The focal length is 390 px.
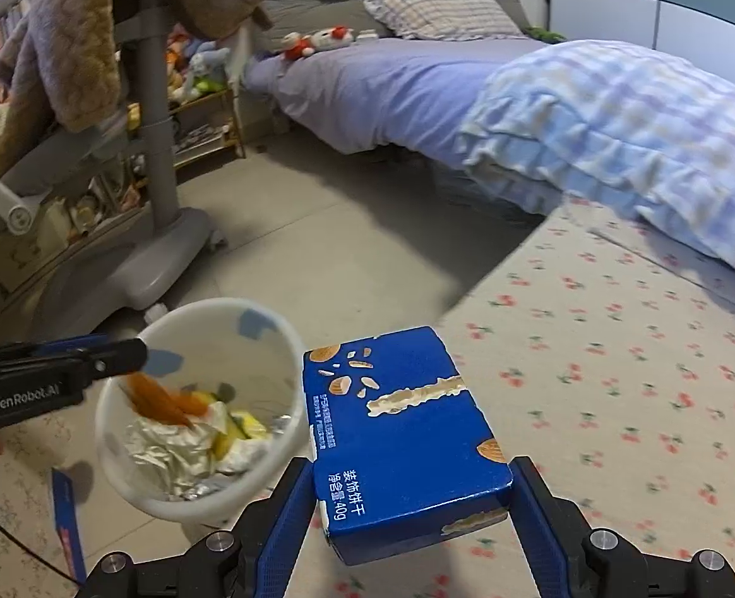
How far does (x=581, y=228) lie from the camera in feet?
1.119

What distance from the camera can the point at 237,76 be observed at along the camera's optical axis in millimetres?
1431

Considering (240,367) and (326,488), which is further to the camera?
(240,367)

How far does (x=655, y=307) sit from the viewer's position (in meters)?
0.257

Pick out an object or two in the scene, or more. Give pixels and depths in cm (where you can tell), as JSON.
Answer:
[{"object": "flat blue packet", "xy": [65, 521]}, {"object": "bin", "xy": [113, 445], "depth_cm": 24.5}, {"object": "orange wrapper", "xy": [163, 401], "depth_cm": 29.5}, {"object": "checked quilt", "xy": [662, 130], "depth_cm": 29.3}, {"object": "blue biscuit box", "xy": [403, 427], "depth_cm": 12.1}, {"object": "cherry-print table", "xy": [630, 363], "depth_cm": 22.2}]

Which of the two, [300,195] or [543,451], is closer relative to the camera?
[543,451]

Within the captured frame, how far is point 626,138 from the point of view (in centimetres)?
32.6

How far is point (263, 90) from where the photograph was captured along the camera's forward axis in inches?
52.09

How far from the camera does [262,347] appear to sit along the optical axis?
0.346 m

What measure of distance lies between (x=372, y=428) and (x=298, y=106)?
1.253m

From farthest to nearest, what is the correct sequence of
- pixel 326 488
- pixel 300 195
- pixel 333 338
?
pixel 300 195
pixel 333 338
pixel 326 488

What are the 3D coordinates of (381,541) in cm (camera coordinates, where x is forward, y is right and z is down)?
(9.3, 0.3, 6.7)

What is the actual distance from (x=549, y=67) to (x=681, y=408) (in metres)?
0.417

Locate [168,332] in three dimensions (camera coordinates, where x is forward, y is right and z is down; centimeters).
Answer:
(32.0, -18.1, 2.4)

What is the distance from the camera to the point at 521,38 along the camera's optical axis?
4.896ft

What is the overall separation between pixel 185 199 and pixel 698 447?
1552 millimetres

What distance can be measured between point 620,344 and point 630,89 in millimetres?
314

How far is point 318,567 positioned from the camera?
159 mm
